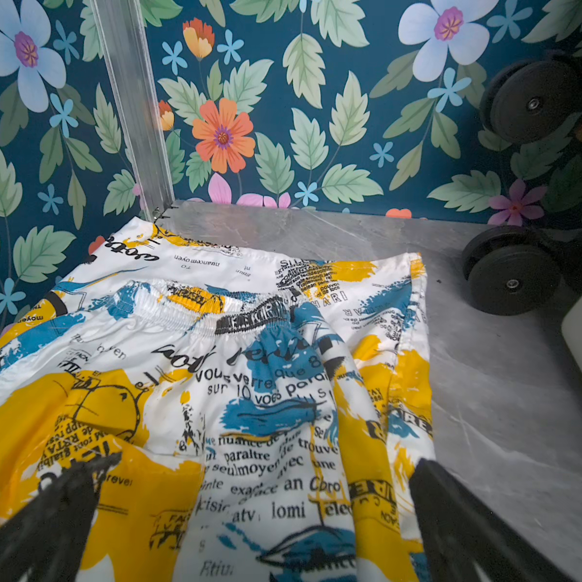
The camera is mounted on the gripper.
> To bring the suitcase wheels within the gripper's grasp, should the gripper travel toward the camera image's left side?
no
> Measuring x from the photo's centre, increasing to the left, is the suitcase wheels's horizontal error negative or positive?
negative
